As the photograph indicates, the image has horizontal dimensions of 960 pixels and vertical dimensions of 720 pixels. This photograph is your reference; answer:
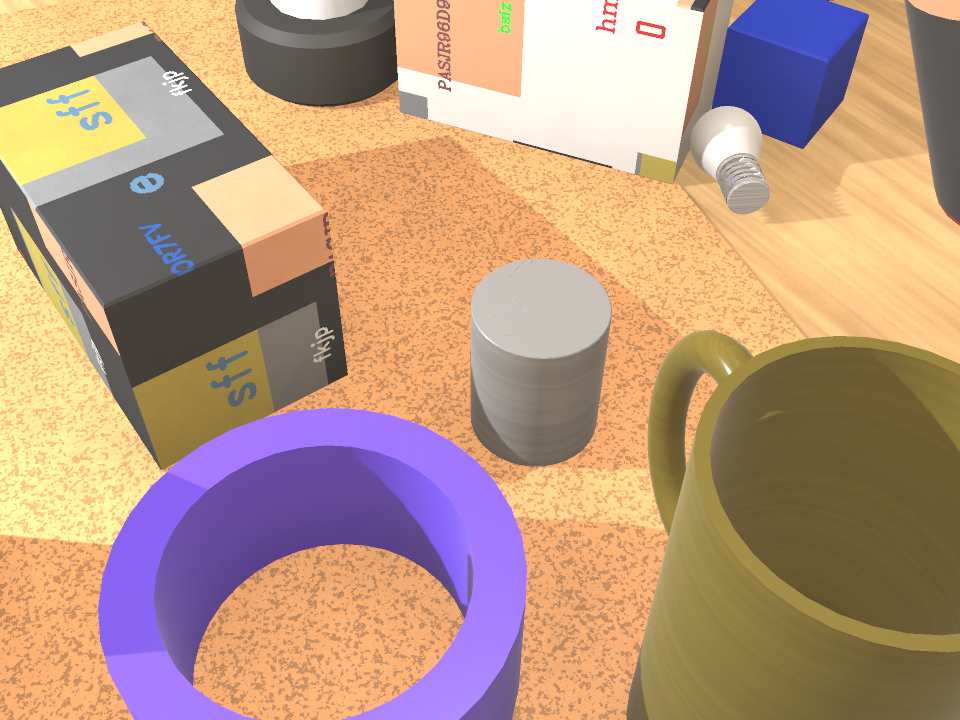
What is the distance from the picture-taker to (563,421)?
32.4cm

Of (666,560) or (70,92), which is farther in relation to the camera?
(70,92)

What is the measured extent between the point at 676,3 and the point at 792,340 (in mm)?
125

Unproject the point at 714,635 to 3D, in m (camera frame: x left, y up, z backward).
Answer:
(-0.044, -0.052, -0.204)

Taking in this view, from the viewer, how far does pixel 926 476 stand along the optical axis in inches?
9.23

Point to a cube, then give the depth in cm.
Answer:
[789, 64], 43.0 cm

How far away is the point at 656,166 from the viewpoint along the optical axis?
0.429 meters

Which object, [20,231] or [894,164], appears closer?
[20,231]

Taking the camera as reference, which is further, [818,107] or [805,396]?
[818,107]

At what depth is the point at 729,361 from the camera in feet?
0.775

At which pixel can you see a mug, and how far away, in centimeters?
[822, 516], 26.1 centimeters

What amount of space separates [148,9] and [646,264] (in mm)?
285

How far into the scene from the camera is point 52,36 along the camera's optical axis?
19.80 inches

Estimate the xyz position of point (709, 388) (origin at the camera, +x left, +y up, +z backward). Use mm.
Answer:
(-77, -10, -361)

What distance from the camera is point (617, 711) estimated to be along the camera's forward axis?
285mm

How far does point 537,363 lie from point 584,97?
0.159 meters

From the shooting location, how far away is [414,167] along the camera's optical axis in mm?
439

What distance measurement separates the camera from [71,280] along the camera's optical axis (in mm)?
311

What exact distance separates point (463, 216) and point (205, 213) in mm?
134
